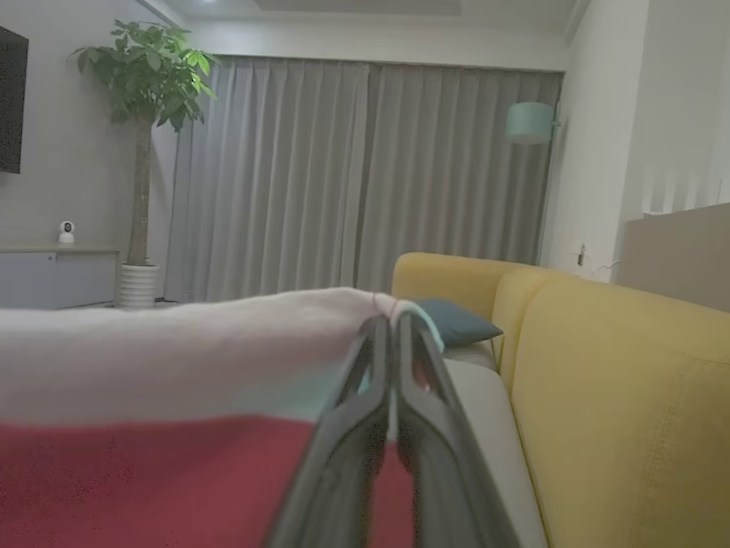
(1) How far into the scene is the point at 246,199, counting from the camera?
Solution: Estimated at 415 cm.
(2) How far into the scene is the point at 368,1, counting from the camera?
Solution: Estimated at 361 cm.
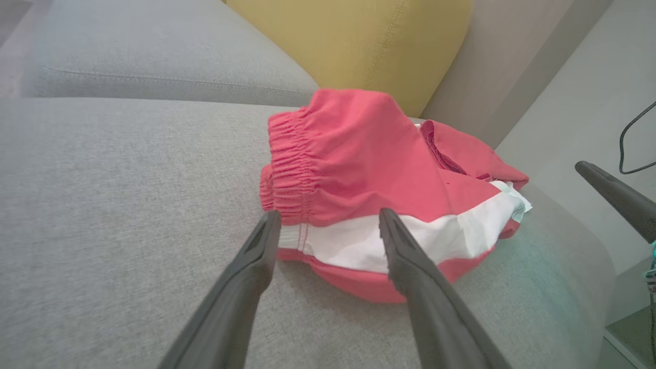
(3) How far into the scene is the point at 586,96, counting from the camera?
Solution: Estimated at 68 cm.
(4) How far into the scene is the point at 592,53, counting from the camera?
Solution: Estimated at 66 cm.
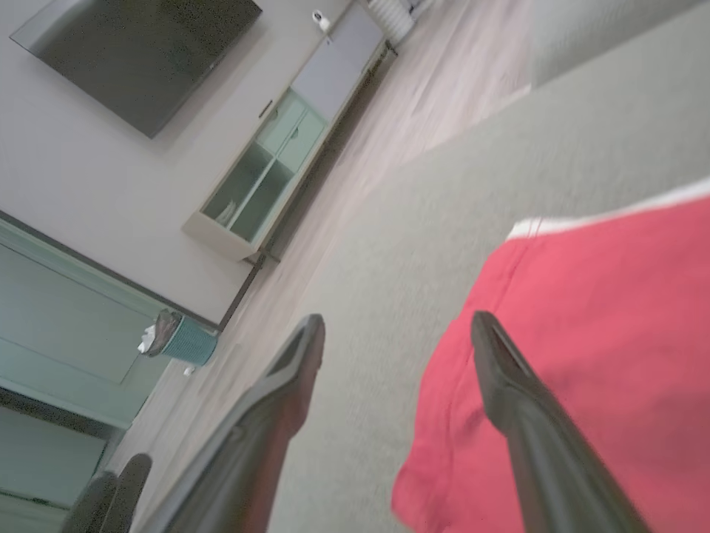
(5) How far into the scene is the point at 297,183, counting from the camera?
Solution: Estimated at 228 cm.
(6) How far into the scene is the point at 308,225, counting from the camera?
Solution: Estimated at 216 cm.
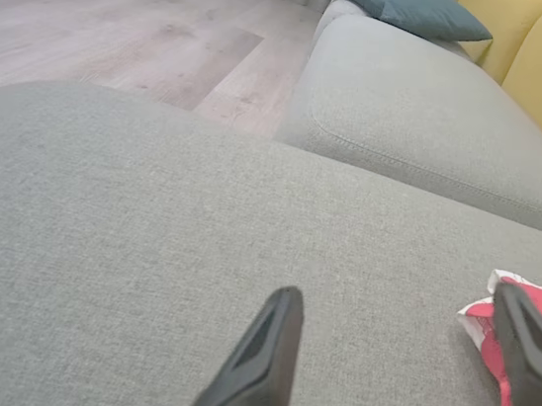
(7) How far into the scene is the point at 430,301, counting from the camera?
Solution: Estimated at 29 cm.
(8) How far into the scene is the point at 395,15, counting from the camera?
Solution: Estimated at 159 cm.
